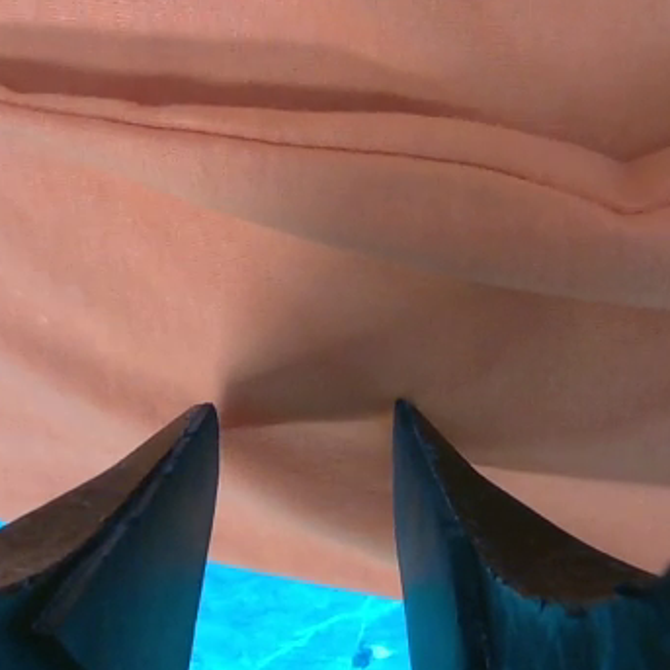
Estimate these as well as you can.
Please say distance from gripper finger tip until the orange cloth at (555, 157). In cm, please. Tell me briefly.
It measures 6.9cm.
